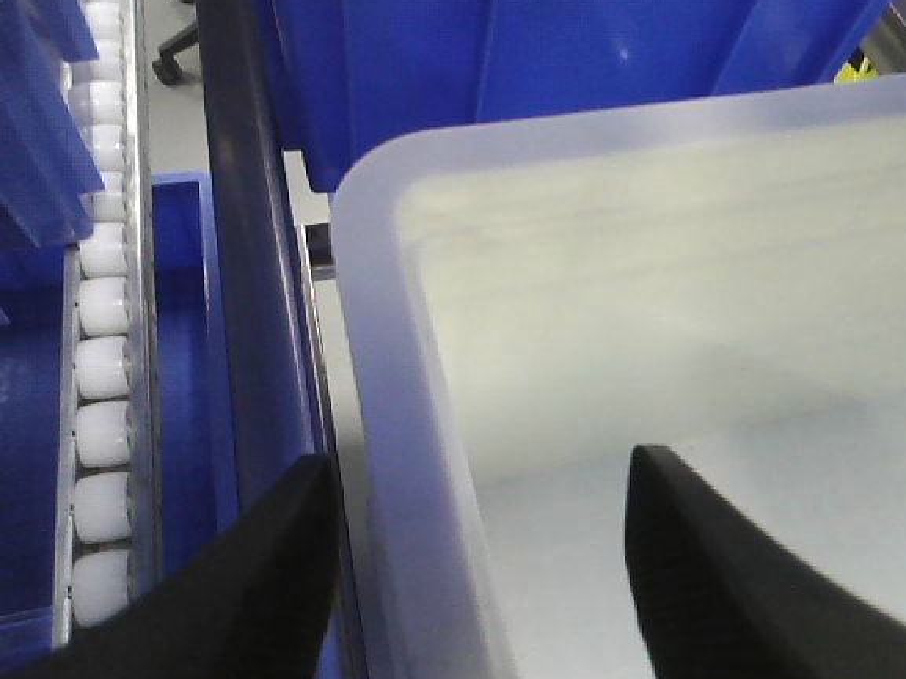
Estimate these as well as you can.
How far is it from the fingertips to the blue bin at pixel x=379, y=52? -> About 28.9 centimetres from the blue bin at pixel x=379, y=52.
